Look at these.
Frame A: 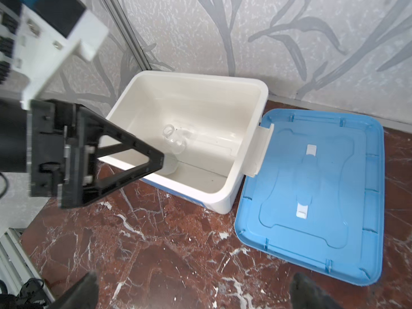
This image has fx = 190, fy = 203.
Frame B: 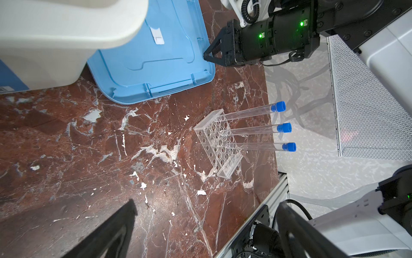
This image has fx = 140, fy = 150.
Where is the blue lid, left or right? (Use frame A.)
right
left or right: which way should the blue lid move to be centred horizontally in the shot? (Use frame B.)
right
